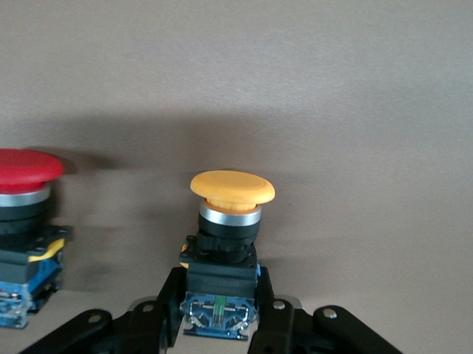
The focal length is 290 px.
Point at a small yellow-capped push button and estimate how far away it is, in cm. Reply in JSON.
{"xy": [235, 191], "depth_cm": 12.9}
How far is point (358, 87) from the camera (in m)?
0.148
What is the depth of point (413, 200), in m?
0.163
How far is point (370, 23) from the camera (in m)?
0.141
